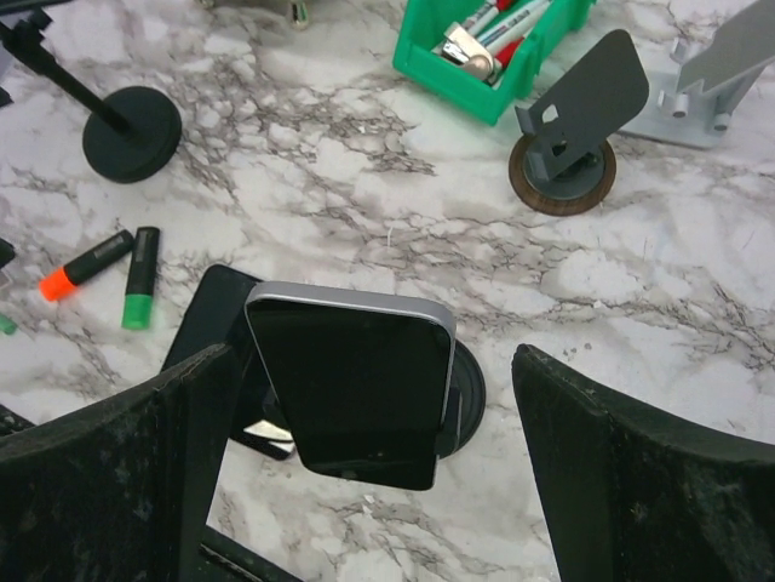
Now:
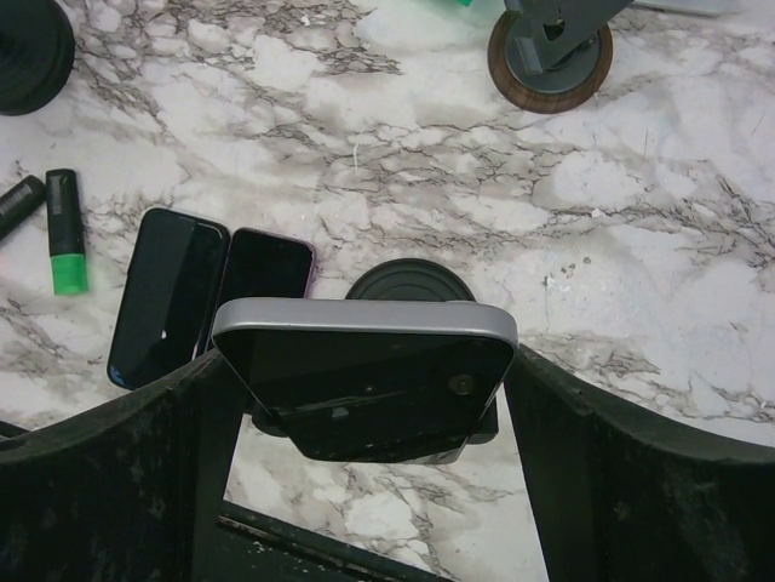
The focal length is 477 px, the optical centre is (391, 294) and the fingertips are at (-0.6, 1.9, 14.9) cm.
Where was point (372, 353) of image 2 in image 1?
[350, 331]
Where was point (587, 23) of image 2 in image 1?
[583, 145]
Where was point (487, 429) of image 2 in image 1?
[448, 429]
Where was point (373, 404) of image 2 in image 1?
[354, 389]
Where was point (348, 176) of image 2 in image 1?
[380, 253]
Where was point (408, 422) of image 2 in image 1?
[383, 416]
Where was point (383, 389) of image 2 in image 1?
[360, 372]
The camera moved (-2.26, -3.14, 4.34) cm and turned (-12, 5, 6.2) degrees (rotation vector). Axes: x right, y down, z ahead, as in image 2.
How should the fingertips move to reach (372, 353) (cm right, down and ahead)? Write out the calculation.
Match in image 1: (350, 331)
Lens distortion: small
Corrected for the turn = (350, 331) rotated by (12, -5, -6.2) degrees = (306, 237)
Shift in y = 237 − 353 = -116 px
Pixels from centre = 237 − 294 = -57 px
Depth = (focal length × move down − pixels from centre × move ahead) / shift = (477 × (-3.14) − (-57) × 4.34) / (-116) = (-1497.78 − (-247.38)) / (-116) = -1250.4 / (-116) = 10.8 cm
Right of the camera = (x − centre x) × depth / focal length = (372 − 391) × 10.8 / 477 = -0.4 cm
Down from the camera = (y − centre y) × depth / focal length = (353 − 294) × 10.8 / 477 = 1.3 cm
From the fingertips = (right, down, depth) − fingertips = (-0.4, 1.3, 10.8) − (-0.6, 1.9, 14.9) = (0.2, -0.6, -4.1) cm
Is that point where the fingertips would close? no
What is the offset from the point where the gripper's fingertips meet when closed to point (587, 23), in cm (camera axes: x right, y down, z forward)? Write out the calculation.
Match in image 1: (583, 145)
Lens distortion: small
Corrected for the turn = (583, 145) rotated by (12, -5, -6.2) degrees = (528, 13)
Shift in x = 528 − 587 = -59 px
Pixels from centre = 528 − 391 = 137 px
Depth = (focal length × move right − pixels from centre × move ahead) / shift = (477 × (-2.26) − 137 × 4.34) / (-59) = (-1078.02 − 594.58) / (-59) = -1672.6 / (-59) = 28.3 cm
Right of the camera ≈ 11.8 cm
Down from the camera ≈ -16.3 cm
From the fingertips = (right, down, depth) − fingertips = (11.8, -16.3, 28.3) − (-0.6, 1.9, 14.9) = (12.4, -18.2, 13.4) cm
Is that point where the fingertips would close? no
